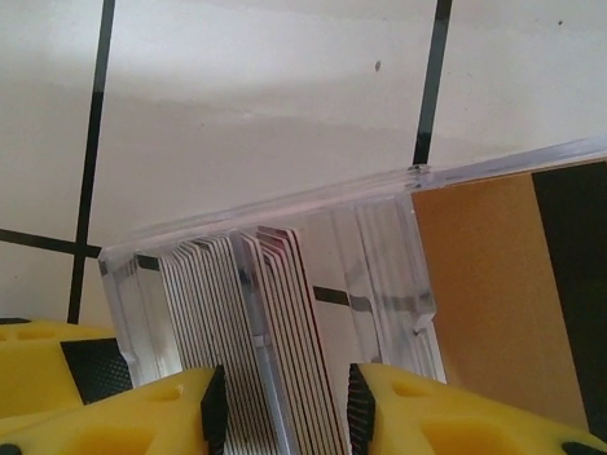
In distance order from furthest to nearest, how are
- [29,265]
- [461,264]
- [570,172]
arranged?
[29,265], [461,264], [570,172]

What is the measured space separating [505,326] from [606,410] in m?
0.02

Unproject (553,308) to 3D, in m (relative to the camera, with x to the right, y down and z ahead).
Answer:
(0.039, 0.013, 0.082)

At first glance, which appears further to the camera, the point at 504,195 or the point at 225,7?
the point at 225,7

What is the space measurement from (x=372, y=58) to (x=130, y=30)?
0.07m

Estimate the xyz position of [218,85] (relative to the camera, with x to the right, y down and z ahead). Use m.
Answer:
(-0.026, -0.042, 0.149)

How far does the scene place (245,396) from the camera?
10.8 cm

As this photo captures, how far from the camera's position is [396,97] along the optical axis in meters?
0.14

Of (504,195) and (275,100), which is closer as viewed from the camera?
(504,195)

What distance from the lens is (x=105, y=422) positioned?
71 mm

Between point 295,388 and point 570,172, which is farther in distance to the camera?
point 295,388

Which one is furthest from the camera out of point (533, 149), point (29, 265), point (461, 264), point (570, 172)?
point (29, 265)

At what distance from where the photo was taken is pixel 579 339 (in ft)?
0.26

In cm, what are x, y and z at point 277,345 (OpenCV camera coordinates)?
(-0.5, 2.4, 10.4)

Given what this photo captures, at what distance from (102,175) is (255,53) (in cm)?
6.1

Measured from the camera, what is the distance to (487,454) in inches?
2.87

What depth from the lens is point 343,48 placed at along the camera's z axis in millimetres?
144

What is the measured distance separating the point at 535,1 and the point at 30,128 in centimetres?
15.4

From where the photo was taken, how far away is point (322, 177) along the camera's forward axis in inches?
5.82

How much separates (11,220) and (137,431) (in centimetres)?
12.1

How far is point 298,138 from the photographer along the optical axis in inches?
5.82

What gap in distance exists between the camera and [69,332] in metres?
0.15

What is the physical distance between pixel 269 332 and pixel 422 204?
0.04 meters
